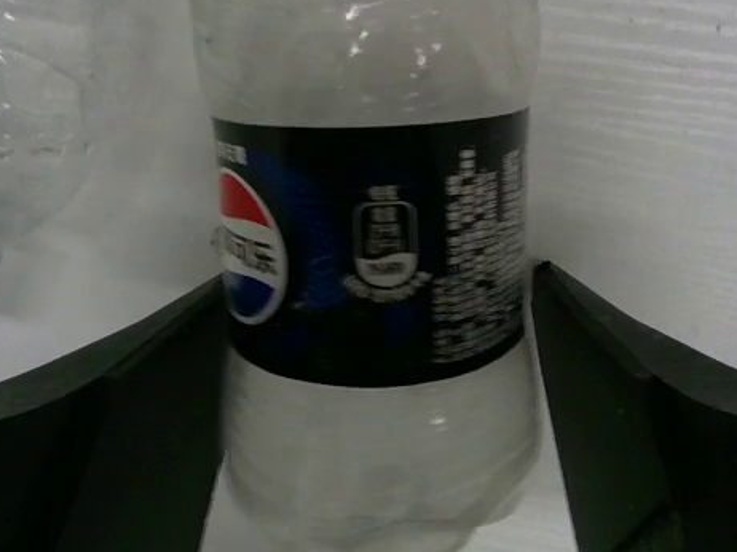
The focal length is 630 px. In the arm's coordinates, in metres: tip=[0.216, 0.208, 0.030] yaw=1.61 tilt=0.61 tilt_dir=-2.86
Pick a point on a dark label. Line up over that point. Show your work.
Dark label: at (372, 241)
Where the gripper would land: (391, 280)
Offset right in the picture ≈ 0.006 m (measured parallel to the ground, though from here the point appears left of the landing spot)
Offset up in the picture ≈ 0.025 m
Picture right, in the arm's axes = (cos(yaw), sin(yaw)) = (cos(1.61), sin(1.61)) = (-0.039, 0.999)
Picture up, in the arm's axes = (-sin(yaw), cos(yaw)) = (-0.999, -0.039)
Move = offset right × picture right + offset up × picture up = 0.006 × (-0.039, 0.999) + 0.025 × (-0.999, -0.039) = (-0.025, 0.005) m
New position = tip + move = (0.216, 0.208) + (-0.025, 0.005) = (0.191, 0.213) m
Length of the move = √((-0.025)² + 0.005²) = 0.025 m
Lined up to begin with (within 0.02 m)? 0.025 ≥ 0.02, so no
